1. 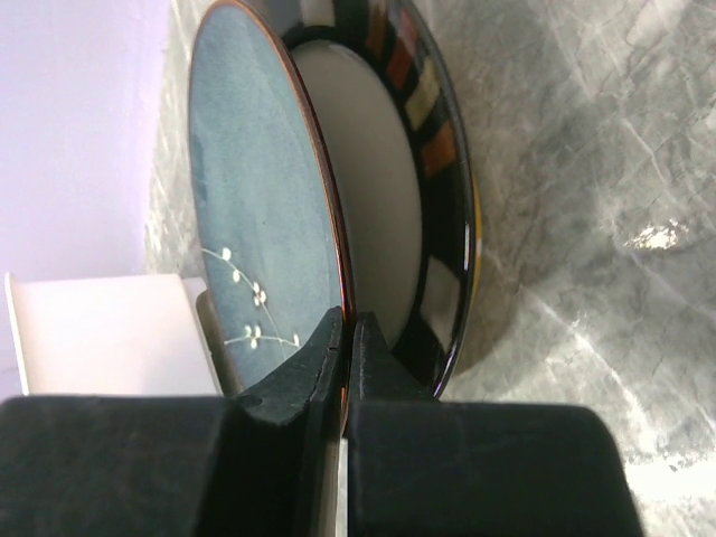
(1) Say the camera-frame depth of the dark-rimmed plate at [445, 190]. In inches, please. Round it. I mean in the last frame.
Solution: 5
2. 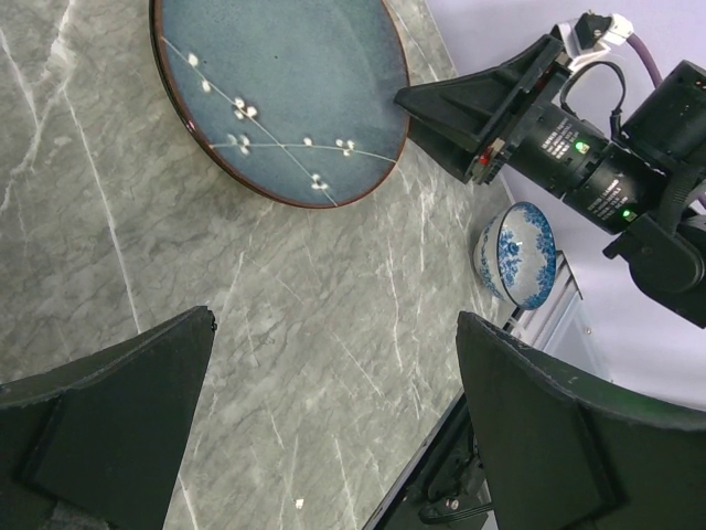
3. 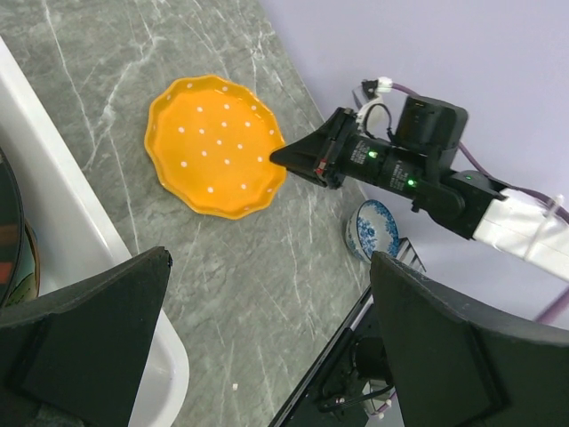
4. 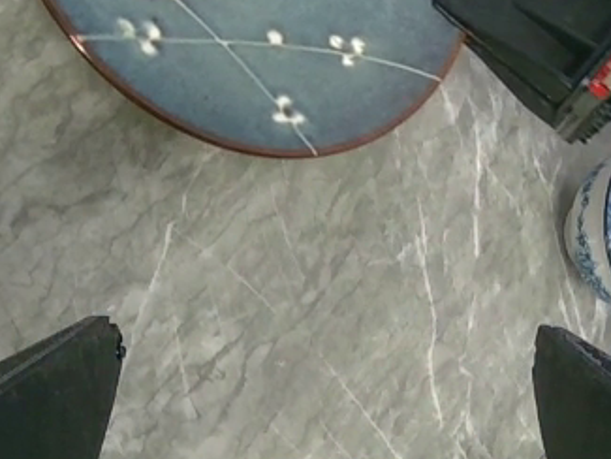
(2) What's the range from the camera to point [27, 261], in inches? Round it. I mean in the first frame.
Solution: 27
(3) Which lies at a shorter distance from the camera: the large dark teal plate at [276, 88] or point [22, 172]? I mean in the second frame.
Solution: point [22, 172]
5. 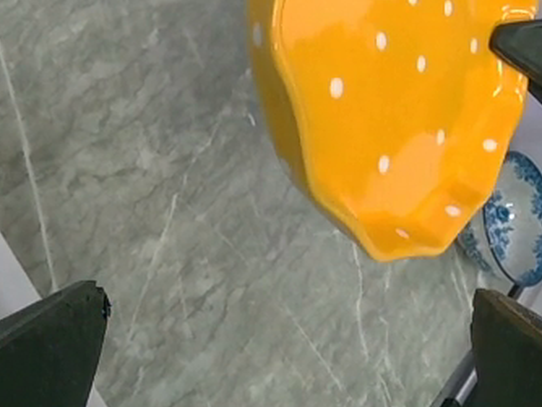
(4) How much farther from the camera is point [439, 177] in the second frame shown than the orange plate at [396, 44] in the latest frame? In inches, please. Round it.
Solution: 8
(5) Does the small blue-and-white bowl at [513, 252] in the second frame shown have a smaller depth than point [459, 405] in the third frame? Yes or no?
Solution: No
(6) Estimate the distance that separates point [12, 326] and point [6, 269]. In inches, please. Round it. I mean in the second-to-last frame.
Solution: 1
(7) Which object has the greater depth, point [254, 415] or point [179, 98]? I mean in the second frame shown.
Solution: point [254, 415]
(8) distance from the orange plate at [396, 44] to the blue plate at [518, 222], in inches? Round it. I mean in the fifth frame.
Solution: 15
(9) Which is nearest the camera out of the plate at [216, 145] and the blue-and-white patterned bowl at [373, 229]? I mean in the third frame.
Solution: plate
